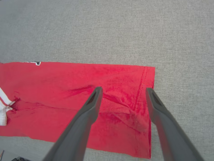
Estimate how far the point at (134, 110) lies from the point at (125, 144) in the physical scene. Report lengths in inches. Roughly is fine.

2 in

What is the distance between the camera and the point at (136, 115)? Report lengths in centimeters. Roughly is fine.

15 cm

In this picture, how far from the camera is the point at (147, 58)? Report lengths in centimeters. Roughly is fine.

18 cm

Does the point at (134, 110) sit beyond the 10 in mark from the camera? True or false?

false

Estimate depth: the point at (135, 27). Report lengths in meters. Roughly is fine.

0.20 m

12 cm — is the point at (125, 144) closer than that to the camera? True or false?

false

